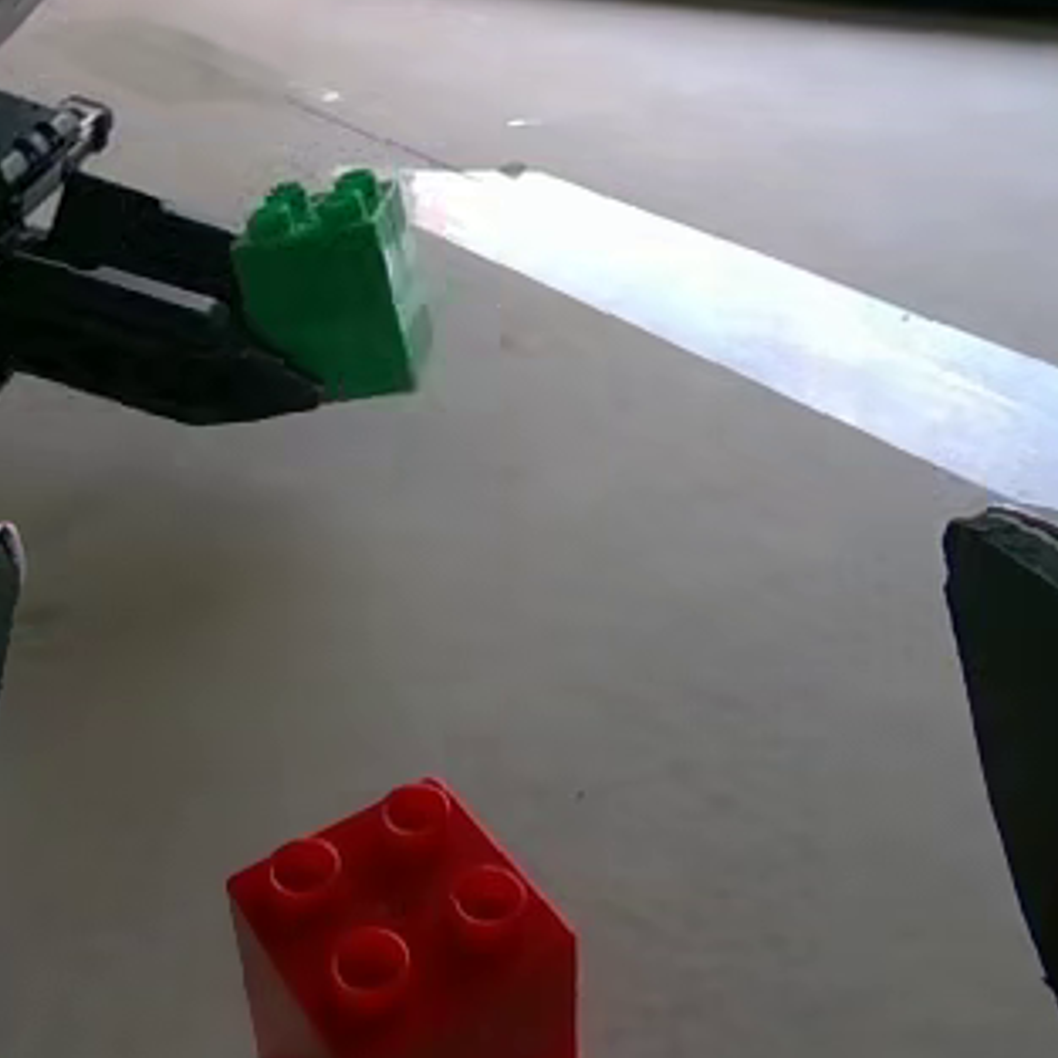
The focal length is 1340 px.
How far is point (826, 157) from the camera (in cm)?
42.9
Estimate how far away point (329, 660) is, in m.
0.247
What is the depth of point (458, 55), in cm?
56.2
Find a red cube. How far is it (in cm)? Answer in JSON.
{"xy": [410, 971], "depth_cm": 14.7}
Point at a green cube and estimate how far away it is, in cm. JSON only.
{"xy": [319, 261], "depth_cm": 25.8}
